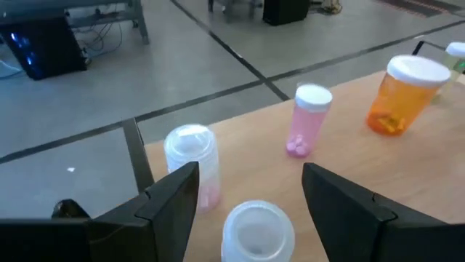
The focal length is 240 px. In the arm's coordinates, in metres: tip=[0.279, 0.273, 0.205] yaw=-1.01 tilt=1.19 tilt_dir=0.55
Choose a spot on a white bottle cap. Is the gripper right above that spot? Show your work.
White bottle cap: at (415, 70)
Going straight down, the gripper lands at: (247, 243)
Gap right in the image ≈ 0.145 m
Gap up in the image ≈ 0.114 m
Image right, in the arm's axes = (cos(yaw), sin(yaw)) = (cos(-1.01), sin(-1.01)) = (0.532, -0.847)
Image up, in the arm's axes = (-sin(yaw), cos(yaw)) = (0.847, 0.532)
Move = gap right * image right + gap up * image up = 0.145 * (0.532, -0.847) + 0.114 * (0.847, 0.532) = (0.174, -0.062) m
Target = tip + move = (0.279, 0.273) + (0.174, -0.062) = (0.453, 0.211) m
Distance to move = sqrt(0.174^2 + (-0.062)^2) = 0.185 m
Lined up (within 0.02 m)? 0.185 >= 0.02, so no
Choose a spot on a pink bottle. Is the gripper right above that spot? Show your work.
Pink bottle: at (314, 97)
Going straight down, the gripper lands at: (247, 243)
Gap right in the image ≈ 0.051 m
Gap up in the image ≈ 0.083 m
Image right, in the arm's axes = (cos(yaw), sin(yaw)) = (cos(-1.01), sin(-1.01)) = (0.532, -0.847)
Image up, in the arm's axes = (-sin(yaw), cos(yaw)) = (0.847, 0.532)
Move = gap right * image right + gap up * image up = 0.051 * (0.532, -0.847) + 0.083 * (0.847, 0.532) = (0.097, 0.001) m
Target = tip + move = (0.279, 0.273) + (0.097, 0.001) = (0.376, 0.274) m
Distance to move = sqrt(0.097^2 + 0.001^2) = 0.097 m
Lined up (within 0.02 m)? 0.097 >= 0.02, so no
